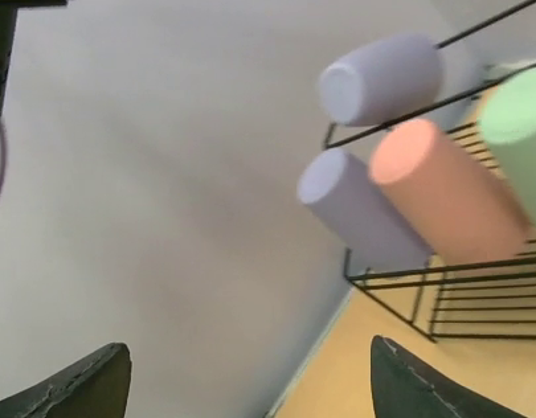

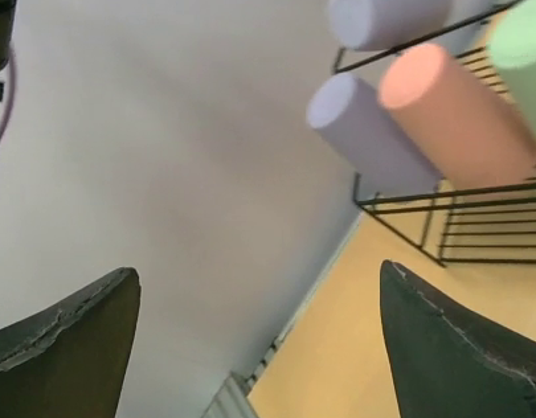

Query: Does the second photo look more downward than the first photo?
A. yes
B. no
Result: A
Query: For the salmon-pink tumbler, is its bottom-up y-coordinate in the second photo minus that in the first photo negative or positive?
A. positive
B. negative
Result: A
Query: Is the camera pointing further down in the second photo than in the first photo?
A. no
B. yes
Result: B
